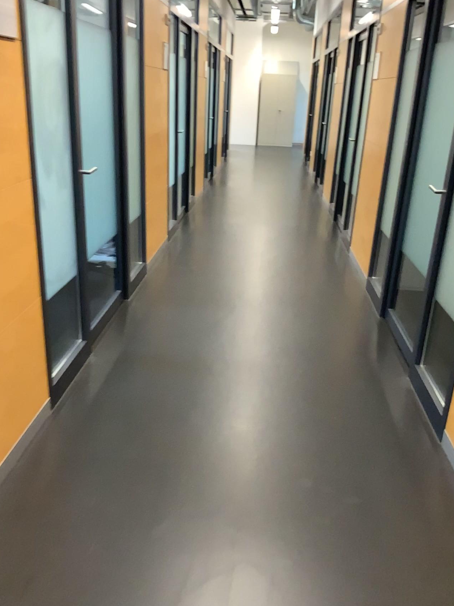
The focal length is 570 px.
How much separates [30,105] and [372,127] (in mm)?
3229

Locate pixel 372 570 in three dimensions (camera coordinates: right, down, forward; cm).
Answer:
(48, 88, 185)

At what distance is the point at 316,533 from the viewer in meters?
2.00

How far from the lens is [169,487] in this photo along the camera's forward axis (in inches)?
86.6

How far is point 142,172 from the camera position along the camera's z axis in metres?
4.55

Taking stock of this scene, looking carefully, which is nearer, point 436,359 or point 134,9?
point 436,359

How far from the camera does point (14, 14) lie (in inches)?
79.7

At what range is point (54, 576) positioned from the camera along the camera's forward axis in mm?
1775

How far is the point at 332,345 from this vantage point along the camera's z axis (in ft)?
11.5

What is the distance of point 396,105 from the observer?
13.4 ft

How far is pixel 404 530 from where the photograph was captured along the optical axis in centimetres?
204

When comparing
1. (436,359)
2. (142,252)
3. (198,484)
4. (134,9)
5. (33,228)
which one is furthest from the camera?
(142,252)

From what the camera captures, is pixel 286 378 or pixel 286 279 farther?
pixel 286 279

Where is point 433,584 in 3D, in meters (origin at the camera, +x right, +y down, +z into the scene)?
(0.66, 0.90, 1.81)

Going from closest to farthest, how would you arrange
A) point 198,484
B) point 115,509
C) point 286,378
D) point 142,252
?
point 115,509 → point 198,484 → point 286,378 → point 142,252

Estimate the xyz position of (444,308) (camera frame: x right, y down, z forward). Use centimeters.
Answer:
(103, 3, 271)

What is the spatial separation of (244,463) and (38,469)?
32.8 inches

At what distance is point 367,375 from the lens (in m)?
3.16

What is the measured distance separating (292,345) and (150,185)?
82.0 inches

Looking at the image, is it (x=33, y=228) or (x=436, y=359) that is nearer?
(x=33, y=228)

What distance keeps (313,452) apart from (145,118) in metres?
3.11

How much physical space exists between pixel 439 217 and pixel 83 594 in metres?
2.17

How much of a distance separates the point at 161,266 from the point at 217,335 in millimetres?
1560
